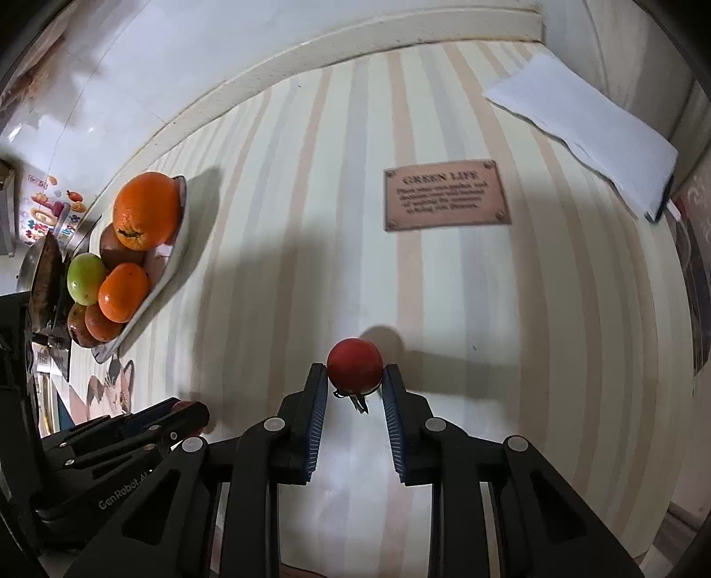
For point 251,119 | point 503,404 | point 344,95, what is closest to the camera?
point 503,404

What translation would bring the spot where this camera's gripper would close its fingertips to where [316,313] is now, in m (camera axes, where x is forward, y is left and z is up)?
(0.032, 0.023, 0.030)

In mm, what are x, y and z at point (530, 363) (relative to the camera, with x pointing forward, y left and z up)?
(113, -87, -30)

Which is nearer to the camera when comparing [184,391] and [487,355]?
[487,355]

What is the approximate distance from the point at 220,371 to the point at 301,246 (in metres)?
0.107

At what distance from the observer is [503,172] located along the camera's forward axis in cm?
14.0

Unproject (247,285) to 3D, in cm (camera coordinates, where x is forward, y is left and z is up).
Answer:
(18.7, 7.6, 1.2)

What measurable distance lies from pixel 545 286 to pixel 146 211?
11.65 inches

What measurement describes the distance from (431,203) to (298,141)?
0.458 ft

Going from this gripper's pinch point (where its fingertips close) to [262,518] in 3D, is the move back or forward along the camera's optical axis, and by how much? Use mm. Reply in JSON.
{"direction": "back", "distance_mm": 86}

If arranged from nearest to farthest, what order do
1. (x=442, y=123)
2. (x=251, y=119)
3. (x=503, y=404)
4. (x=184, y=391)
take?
(x=503, y=404), (x=442, y=123), (x=184, y=391), (x=251, y=119)

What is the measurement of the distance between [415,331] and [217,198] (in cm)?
22.2

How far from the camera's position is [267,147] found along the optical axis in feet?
0.741

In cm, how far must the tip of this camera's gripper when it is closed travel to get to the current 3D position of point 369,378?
1.5

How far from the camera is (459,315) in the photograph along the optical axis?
13.2 centimetres

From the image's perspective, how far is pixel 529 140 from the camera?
13.7 centimetres

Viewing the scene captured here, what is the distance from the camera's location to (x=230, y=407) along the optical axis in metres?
0.168

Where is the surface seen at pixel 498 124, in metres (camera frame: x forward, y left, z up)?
(0.148, -0.105, 0.129)

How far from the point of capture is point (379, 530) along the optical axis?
0.115 m

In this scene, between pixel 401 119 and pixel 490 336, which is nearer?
pixel 490 336

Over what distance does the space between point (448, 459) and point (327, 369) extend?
0.069m

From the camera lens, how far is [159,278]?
0.193 meters

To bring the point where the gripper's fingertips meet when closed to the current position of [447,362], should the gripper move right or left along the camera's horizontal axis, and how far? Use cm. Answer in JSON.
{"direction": "right", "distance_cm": 4.5}

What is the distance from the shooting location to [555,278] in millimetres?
117

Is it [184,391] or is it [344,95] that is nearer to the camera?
[184,391]

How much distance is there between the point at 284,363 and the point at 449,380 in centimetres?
9.6

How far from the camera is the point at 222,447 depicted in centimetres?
6.8
